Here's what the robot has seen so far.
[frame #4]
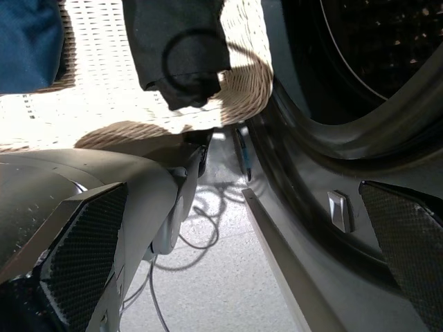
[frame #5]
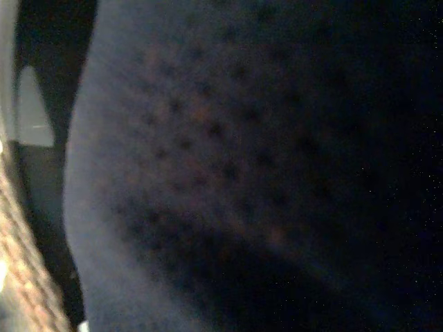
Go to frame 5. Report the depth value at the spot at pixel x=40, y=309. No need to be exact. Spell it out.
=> fourteen centimetres
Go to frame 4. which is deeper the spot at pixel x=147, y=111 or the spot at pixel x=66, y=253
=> the spot at pixel x=147, y=111
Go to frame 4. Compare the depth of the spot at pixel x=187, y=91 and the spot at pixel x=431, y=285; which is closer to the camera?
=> the spot at pixel x=431, y=285
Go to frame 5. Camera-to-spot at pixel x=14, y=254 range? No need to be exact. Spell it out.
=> thirteen centimetres
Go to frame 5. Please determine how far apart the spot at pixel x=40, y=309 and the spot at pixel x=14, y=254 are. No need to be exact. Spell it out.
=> three centimetres
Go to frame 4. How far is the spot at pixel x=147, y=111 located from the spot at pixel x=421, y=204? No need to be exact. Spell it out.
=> twenty-three centimetres
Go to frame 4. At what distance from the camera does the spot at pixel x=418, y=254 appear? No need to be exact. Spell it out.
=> seven centimetres
